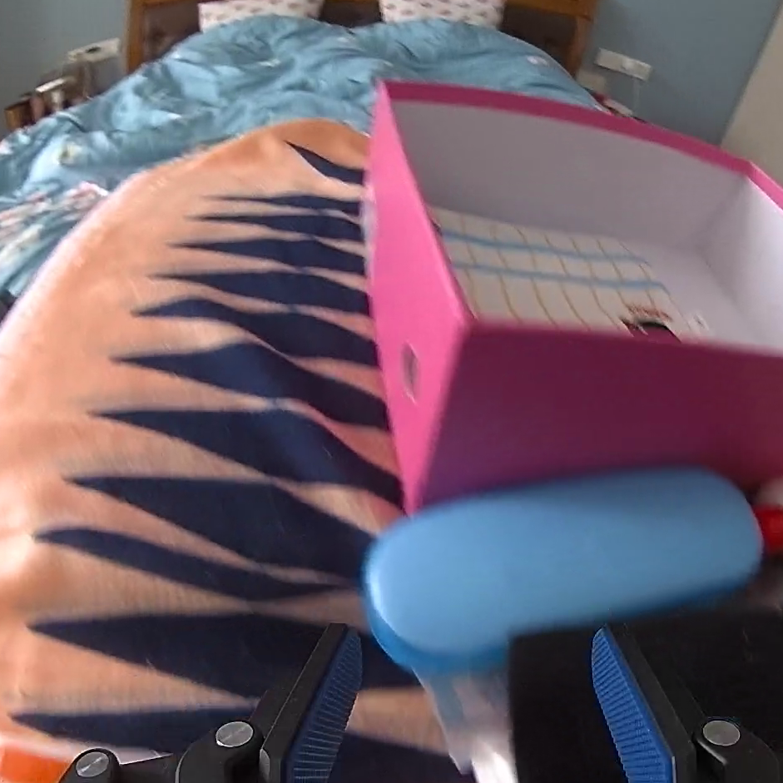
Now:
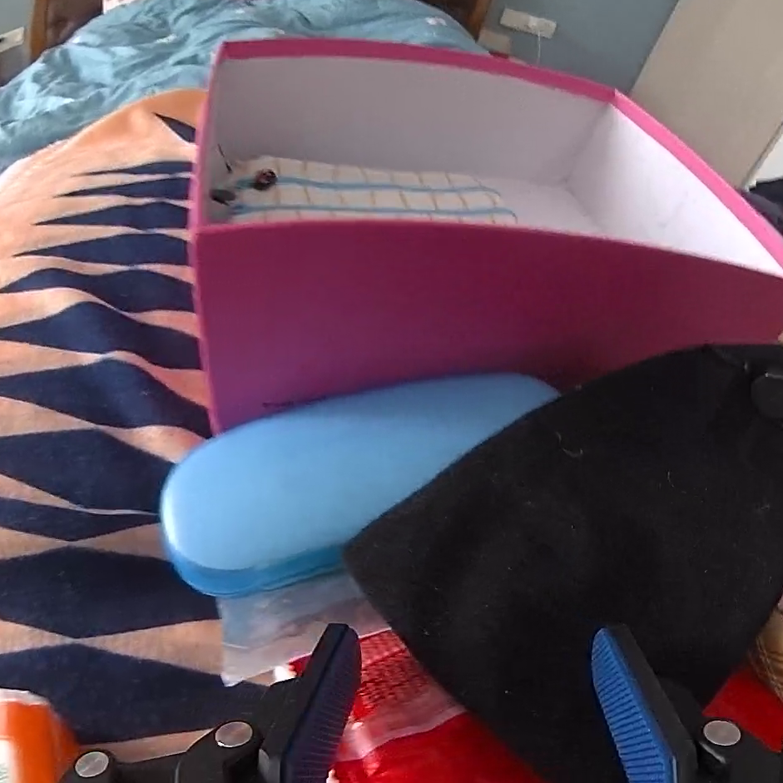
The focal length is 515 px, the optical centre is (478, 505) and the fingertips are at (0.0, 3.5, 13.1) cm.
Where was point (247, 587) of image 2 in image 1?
[458, 668]
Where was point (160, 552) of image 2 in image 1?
[358, 622]
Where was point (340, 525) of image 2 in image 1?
[556, 615]
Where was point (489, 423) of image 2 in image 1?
[690, 525]
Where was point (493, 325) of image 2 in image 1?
[678, 426]
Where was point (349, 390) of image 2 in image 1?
[547, 477]
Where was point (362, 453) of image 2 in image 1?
[572, 545]
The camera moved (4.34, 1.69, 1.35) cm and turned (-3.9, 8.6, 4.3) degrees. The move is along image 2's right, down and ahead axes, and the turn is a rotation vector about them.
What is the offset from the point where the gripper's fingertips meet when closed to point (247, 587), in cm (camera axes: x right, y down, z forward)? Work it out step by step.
Same point in image 1: (458, 668)
Lens distortion: too large to triangulate
Depth by eye ≈ 14.5 cm
Right of the camera ≈ -7.1 cm
Down from the camera ≈ 2.5 cm
Offset = (right, down, depth) − fingertips = (-7.1, 2.5, 14.5) − (0.0, 3.5, 13.1) = (-7.1, -1.0, 1.4) cm
Between the fingers? no
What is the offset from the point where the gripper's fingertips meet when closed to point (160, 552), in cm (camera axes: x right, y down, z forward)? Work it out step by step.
Same point in image 1: (358, 622)
Lens distortion: too large to triangulate
Depth by eye ≈ 15.4 cm
Right of the camera ≈ -11.1 cm
Down from the camera ≈ 1.6 cm
Offset = (right, down, depth) − fingertips = (-11.1, 1.6, 15.4) − (0.0, 3.5, 13.1) = (-11.1, -1.9, 2.3) cm
Between the fingers? no
